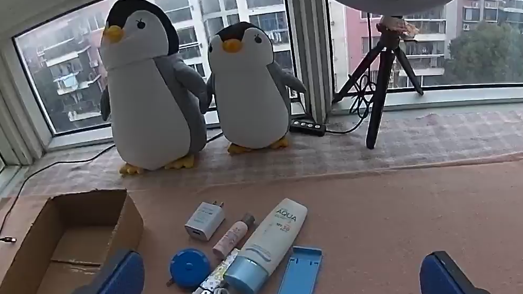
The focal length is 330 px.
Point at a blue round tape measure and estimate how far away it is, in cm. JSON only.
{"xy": [189, 266], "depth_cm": 36.7}
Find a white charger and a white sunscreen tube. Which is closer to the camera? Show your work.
White charger: pixel (203, 220), depth ≈ 42.0 cm
White sunscreen tube: pixel (271, 244), depth ≈ 37.0 cm
Depths: 37.0 < 42.0
Closer: white sunscreen tube
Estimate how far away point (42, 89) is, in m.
0.638
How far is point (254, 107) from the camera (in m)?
0.520
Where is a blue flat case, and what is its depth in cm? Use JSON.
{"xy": [301, 276], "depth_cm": 35.5}
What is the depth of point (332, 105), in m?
0.630
